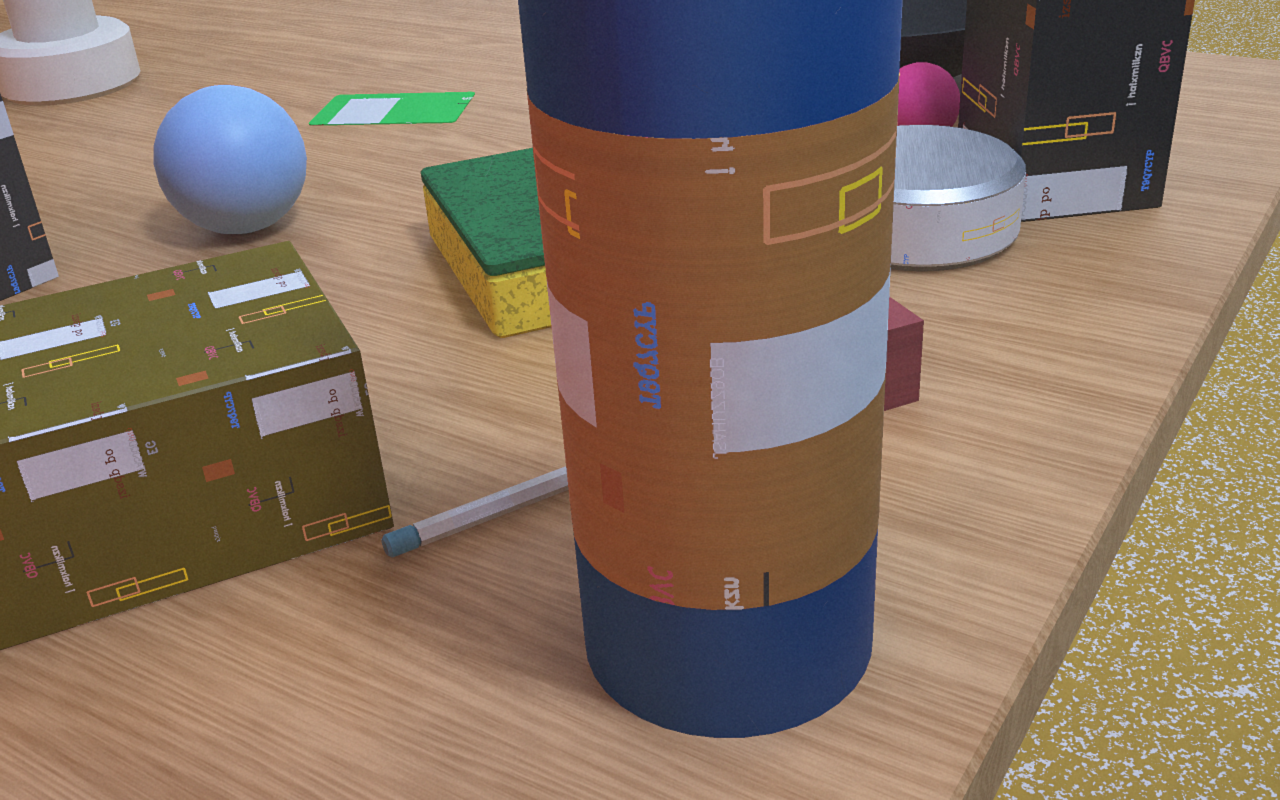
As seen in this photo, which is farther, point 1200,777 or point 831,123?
point 1200,777

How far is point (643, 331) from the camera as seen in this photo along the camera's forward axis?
25.6 centimetres

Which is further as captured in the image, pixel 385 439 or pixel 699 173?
pixel 385 439

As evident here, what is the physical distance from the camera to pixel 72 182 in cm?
67.1

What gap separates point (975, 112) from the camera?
588mm

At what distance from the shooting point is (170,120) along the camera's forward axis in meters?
0.561

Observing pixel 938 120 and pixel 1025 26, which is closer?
pixel 1025 26

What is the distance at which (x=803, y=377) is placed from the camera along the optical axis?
0.857ft

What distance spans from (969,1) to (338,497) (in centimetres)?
37.6

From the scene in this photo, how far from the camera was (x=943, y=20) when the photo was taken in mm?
786

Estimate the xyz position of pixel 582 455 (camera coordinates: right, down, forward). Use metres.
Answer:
(-0.013, 0.012, 0.288)

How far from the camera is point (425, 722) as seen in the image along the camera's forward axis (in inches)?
12.57

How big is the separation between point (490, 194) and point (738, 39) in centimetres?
32.1

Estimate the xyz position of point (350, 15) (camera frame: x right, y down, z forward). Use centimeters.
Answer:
(-21.3, -28.3, 94.5)

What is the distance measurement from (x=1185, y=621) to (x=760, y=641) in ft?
3.544

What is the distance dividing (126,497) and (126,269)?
254 mm

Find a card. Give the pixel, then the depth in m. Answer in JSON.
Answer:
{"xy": [393, 108], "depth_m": 0.745}

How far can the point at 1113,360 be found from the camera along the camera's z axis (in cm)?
45.2
